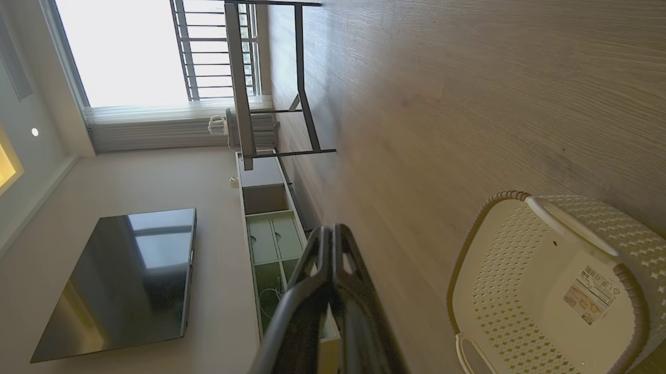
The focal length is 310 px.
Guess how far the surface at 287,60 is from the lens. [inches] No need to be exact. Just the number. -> 106
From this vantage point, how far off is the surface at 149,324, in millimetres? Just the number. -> 1585
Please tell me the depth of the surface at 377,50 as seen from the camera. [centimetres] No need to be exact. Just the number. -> 106
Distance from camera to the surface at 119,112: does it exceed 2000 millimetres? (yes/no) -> Yes.
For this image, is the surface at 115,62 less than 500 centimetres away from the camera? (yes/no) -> Yes.
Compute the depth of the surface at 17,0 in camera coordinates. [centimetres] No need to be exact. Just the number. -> 253
